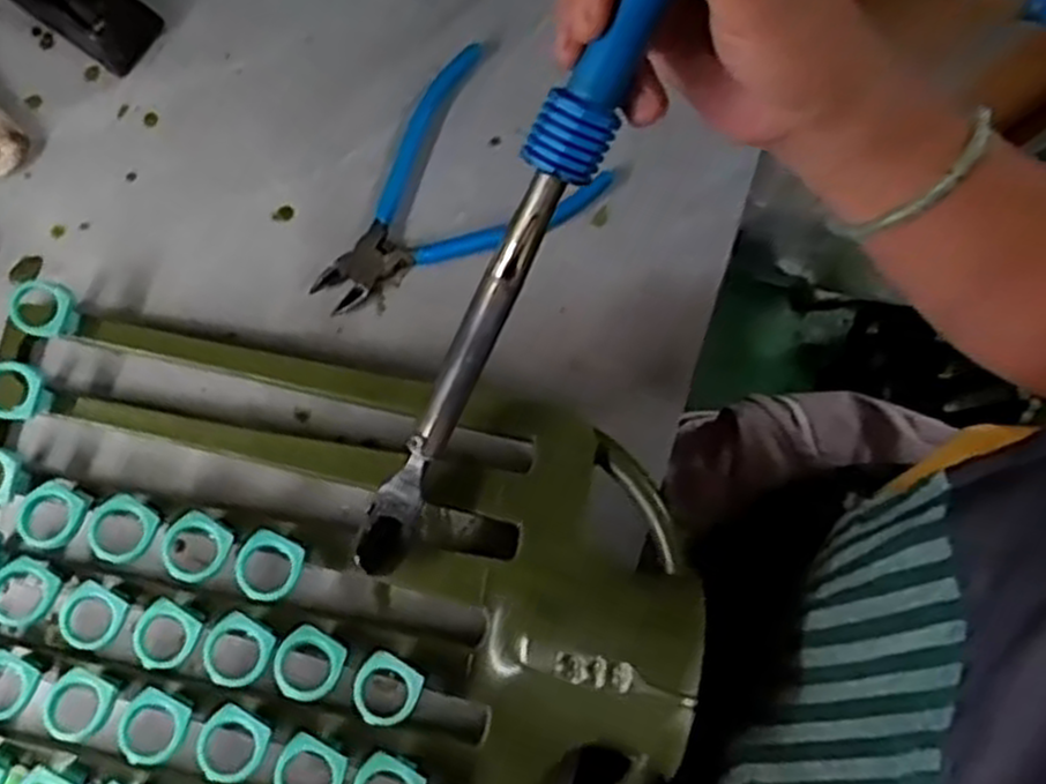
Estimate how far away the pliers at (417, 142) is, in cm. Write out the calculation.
Edges: (310, 292), (614, 174)
Real size across the line of sight ≈ 16.0 cm
Size in pixels = √((614 − 310)² + (292 − 174)²) = 326 px
Focal length ≈ 910 px
Depth = focal length × real size / size in pixels = 910 × 16.0 / 326 = 44.7 cm
